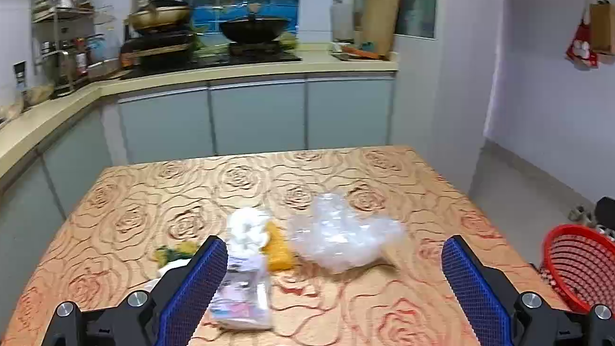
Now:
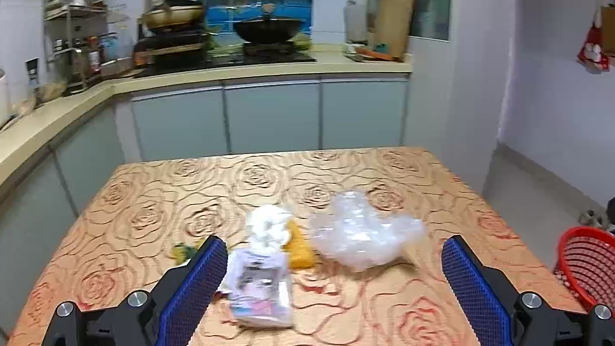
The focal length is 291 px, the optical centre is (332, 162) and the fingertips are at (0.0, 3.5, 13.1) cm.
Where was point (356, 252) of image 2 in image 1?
[333, 254]
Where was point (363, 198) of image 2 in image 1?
[341, 200]
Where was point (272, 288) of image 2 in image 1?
[250, 290]
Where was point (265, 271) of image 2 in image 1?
[243, 273]
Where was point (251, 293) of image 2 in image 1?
[229, 295]
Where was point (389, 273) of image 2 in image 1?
[368, 274]
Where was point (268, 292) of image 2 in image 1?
[246, 294]
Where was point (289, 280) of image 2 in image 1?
[267, 282]
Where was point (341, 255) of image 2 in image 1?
[319, 257]
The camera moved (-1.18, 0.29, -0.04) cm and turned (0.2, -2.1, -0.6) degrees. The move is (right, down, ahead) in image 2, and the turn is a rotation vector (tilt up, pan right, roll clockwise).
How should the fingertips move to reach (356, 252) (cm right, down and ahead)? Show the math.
Same point in image 1: (333, 254)
Lens distortion: small
Corrected for the turn = (333, 254) rotated by (-0.2, 2.1, 0.6) degrees = (343, 255)
Parallax in x = 343 - 356 = -13 px
Pixels from centre = 343 - 332 = 11 px
Depth = (focal length * move right - pixels from centre * move ahead) / parallax = (291 * (-1.18) - 11 * (-0.04)) / (-13) = (-343.38 - (-0.44)) / (-13) = -342.94 / (-13) = 26.4 cm
Right of the camera: about 2.3 cm
Down from the camera: about 8.4 cm
Offset = (right, down, depth) - fingertips = (2.3, 8.4, 26.4) - (0.0, 3.5, 13.1) = (2.3, 4.9, 13.3) cm
If I closed now, would that point be between the fingertips? no
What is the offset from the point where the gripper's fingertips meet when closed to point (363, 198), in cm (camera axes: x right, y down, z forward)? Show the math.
Same point in image 1: (341, 200)
Lens distortion: too large to triangulate
Depth by eye: about 28.8 cm
Right of the camera = (x - centre x) * depth / focal length = (363 - 332) * 28.8 / 291 = 3.1 cm
Down from the camera = (y - centre y) * depth / focal length = (198 - 162) * 28.8 / 291 = 3.6 cm
Offset = (right, down, depth) - fingertips = (3.1, 3.6, 28.8) - (0.0, 3.5, 13.1) = (3.1, 0.1, 15.7) cm
If I closed now, would that point be between the fingertips? no
